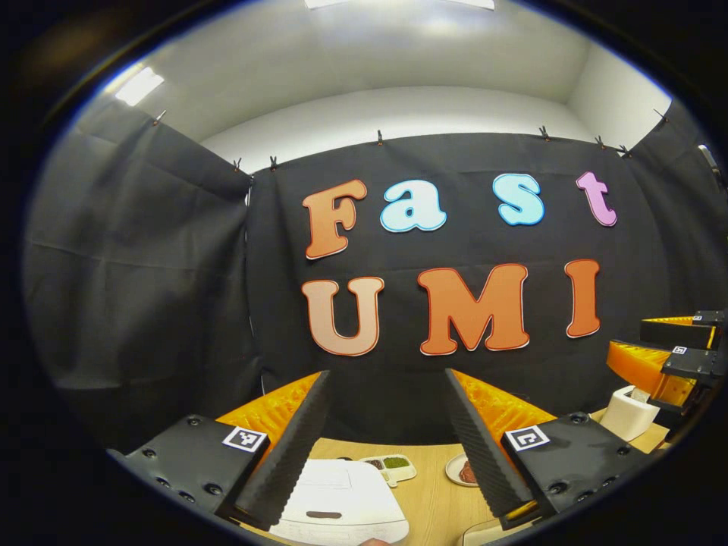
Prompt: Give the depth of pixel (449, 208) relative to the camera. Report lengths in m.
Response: Somewhere near 0.778 m.

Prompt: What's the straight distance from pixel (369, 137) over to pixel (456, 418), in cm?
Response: Approximately 148.8 cm.

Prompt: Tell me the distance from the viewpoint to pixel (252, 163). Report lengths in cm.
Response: Maybe 122.7 cm.

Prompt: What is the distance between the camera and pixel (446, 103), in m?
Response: I'd estimate 1.392 m.

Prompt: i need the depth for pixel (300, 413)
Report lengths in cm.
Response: Around 9.4 cm.

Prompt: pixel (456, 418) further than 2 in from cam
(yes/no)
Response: yes

